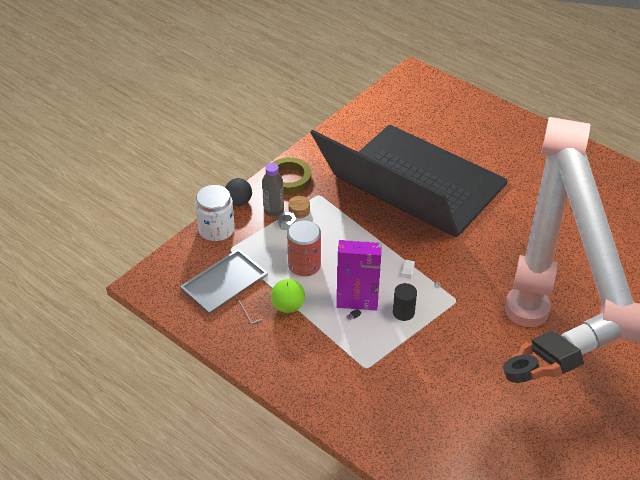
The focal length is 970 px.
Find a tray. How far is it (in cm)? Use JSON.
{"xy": [223, 281], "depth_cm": 214.8}
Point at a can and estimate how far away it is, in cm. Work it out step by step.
Position in the image: (304, 248)
Edges: (304, 221), (304, 276)
Size in the image = 276 - 221 = 55 px
Real size ≈ 12.4 cm
Distance from the camera = focal length * real size / size in the image = 970 * 12.4 / 55 = 218.7 cm
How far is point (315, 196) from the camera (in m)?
2.34
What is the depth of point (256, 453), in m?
2.74
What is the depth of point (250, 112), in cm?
381.4
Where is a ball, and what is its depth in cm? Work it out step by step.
Position in the image: (239, 191)
Edges: (234, 179), (246, 203)
Size in the image = sqrt((246 - 234)^2 + (203 - 179)^2) = 27 px
Real size ≈ 6.3 cm
Distance from the camera = focal length * real size / size in the image = 970 * 6.3 / 27 = 226.3 cm
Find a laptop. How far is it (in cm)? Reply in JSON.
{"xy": [422, 165], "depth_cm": 240.9}
